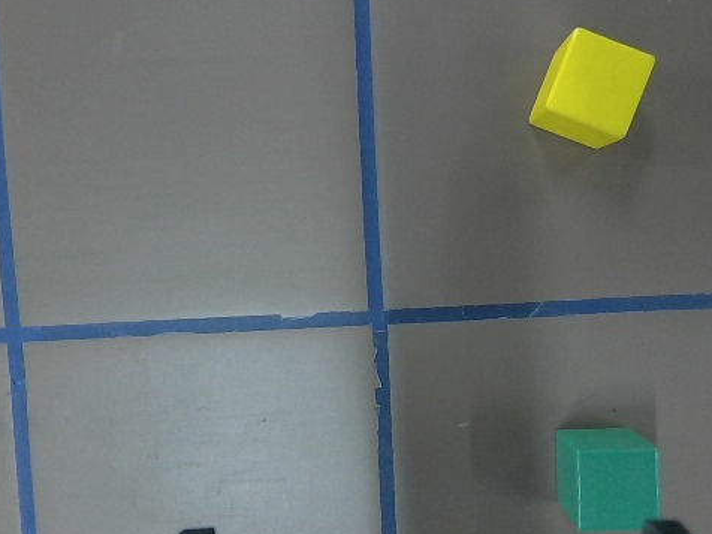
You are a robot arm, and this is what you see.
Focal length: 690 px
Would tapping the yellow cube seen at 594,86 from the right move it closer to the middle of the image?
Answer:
Yes
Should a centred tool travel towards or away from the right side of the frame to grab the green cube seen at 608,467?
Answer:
Towards
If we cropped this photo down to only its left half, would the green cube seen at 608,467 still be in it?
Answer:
No
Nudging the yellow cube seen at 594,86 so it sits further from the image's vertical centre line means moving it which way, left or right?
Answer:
Right
